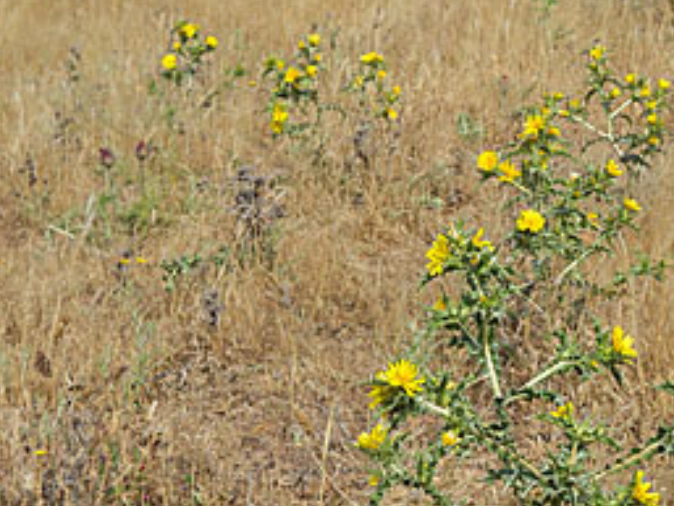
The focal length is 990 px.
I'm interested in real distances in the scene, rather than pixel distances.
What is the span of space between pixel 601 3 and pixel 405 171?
7.54ft

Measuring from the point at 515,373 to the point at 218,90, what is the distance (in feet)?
8.10

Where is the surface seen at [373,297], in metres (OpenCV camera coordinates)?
(0.12, 0.14, 3.24)

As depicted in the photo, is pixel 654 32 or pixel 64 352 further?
pixel 654 32

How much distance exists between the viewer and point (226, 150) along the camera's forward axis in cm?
447

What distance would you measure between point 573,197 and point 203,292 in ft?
4.71

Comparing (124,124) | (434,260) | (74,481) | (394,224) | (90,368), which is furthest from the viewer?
(124,124)

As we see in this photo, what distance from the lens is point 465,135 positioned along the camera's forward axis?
4037 millimetres

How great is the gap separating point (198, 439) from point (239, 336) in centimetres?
55

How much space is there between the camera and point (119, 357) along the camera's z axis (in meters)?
3.07

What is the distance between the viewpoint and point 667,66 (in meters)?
4.82

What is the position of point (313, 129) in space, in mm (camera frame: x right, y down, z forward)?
(-93, -520, 4206)

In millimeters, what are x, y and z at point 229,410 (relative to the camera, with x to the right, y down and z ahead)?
(-297, 442, 2887)

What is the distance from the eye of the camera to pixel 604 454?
2.40 m

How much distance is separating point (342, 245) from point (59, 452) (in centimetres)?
131

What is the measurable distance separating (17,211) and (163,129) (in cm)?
72

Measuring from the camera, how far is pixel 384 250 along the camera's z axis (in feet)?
11.9

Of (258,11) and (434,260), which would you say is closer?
(434,260)

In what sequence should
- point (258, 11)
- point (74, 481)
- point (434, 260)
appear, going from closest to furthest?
1. point (434, 260)
2. point (74, 481)
3. point (258, 11)

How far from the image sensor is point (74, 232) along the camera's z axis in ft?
12.9

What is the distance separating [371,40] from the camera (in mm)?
5416

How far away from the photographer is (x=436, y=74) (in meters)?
4.80

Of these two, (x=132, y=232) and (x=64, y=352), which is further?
(x=132, y=232)
